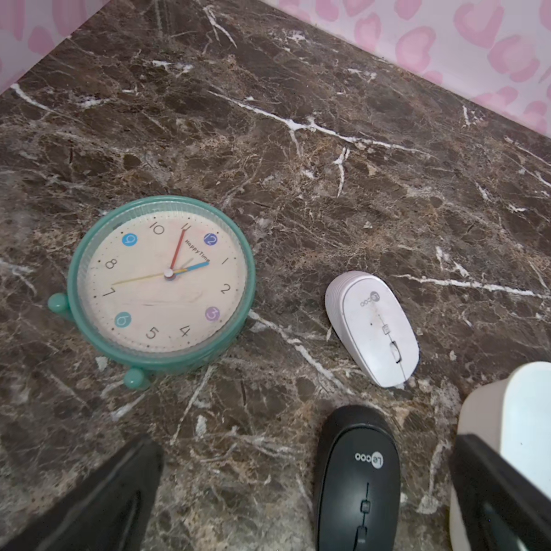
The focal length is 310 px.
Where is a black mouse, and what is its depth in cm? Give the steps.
Location: (356, 477)
Opposite edges: (313, 477), (400, 477)
Span in the image = 400 − 313 = 87 px
Physical span ≈ 5.9 cm
Depth = focal length × physical span ÷ span in the image = 310 × 5.9 ÷ 87 = 21.0 cm
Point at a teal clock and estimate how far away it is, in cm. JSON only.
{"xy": [160, 286], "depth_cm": 22.2}
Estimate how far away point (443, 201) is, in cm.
36.8
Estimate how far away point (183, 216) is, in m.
0.25
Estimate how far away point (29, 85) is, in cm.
29.6
